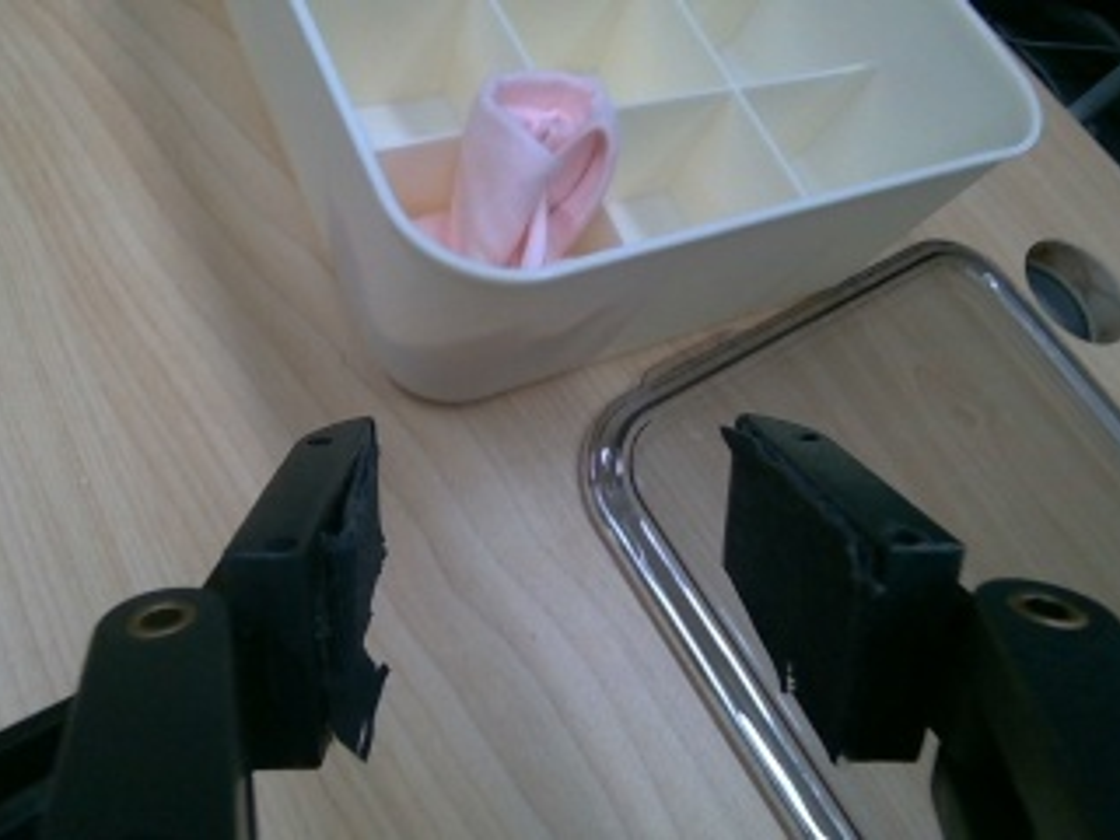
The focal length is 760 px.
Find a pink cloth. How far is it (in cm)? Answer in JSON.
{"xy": [537, 159], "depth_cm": 17.2}
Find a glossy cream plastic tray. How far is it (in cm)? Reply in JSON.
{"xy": [817, 113], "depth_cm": 26.2}
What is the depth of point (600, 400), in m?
0.234
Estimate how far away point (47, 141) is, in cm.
22.2
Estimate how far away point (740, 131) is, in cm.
23.3
